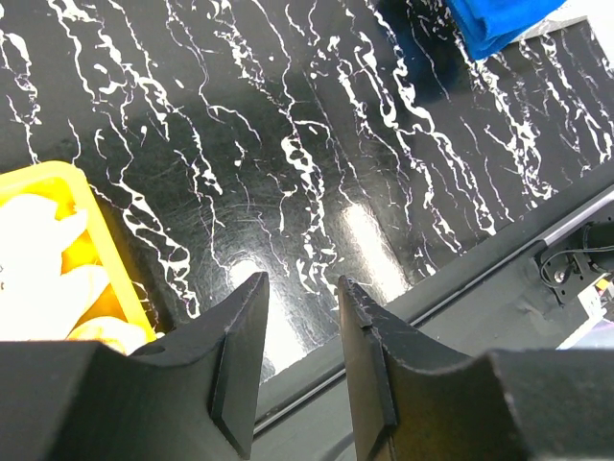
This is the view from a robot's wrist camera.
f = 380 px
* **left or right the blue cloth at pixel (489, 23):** right
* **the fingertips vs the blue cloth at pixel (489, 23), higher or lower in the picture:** lower
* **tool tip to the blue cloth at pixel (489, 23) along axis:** 35 cm
